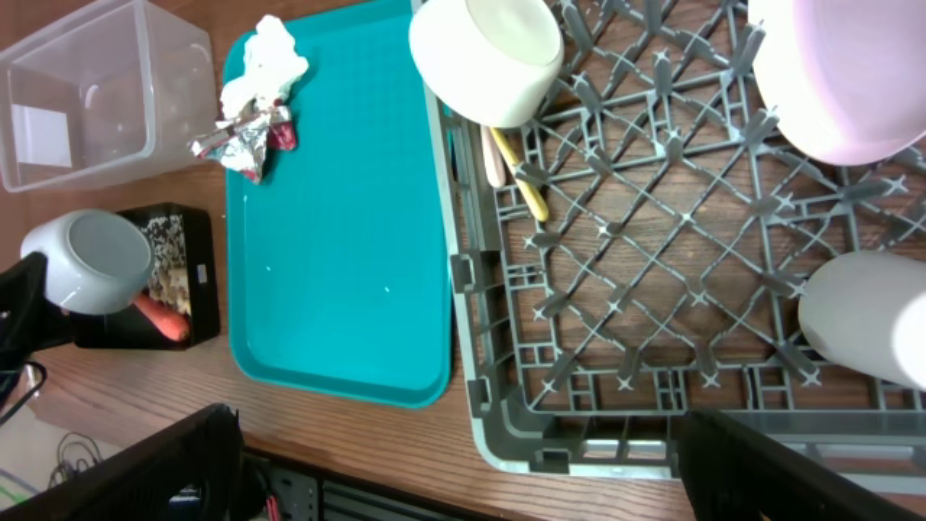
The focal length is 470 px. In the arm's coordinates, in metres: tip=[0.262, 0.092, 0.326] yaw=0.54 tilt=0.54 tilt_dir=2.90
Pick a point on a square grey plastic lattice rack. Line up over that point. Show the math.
Square grey plastic lattice rack: at (625, 301)
Spot straight below the gripper: (613, 279)
Gap right in the image ≈ 0.011 m
Gap up in the image ≈ -0.018 m
Image right, in the arm's axes = (cos(yaw), sin(yaw)) = (cos(0.54), sin(0.54)) = (0.858, 0.514)
Image up, in the arm's axes = (-sin(yaw), cos(yaw)) = (-0.514, 0.858)
Move = gap right × image right + gap up × image up = 0.011 × (0.858, 0.514) + (-0.018) × (-0.514, 0.858) = (0.019, -0.010) m
Goal = tip + move = (0.262, 0.092) + (0.019, -0.010) = (0.281, 0.082) m
Distance to move = √(0.019² + (-0.010)²) = 0.021 m
Lined up already (within 0.02 m)? 0.021 ≥ 0.02, so no
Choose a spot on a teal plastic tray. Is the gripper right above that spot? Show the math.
Teal plastic tray: at (339, 280)
Spot straight below the gripper: (613, 279)
Gap right in the image ≈ -0.291 m
Gap up in the image ≈ -0.015 m
Image right, in the arm's axes = (cos(yaw), sin(yaw)) = (cos(0.54), sin(0.54)) = (0.858, 0.514)
Image up, in the arm's axes = (-sin(yaw), cos(yaw)) = (-0.514, 0.858)
Move = gap right × image right + gap up × image up = -0.291 × (0.858, 0.514) + (-0.015) × (-0.514, 0.858) = (-0.242, -0.162) m
Goal = tip + move = (0.262, 0.092) + (-0.242, -0.162) = (0.020, -0.070) m
Distance to move = √((-0.242)² + (-0.162)²) = 0.291 m
Lined up (within 0.02 m)? 0.291 ≥ 0.02, so no
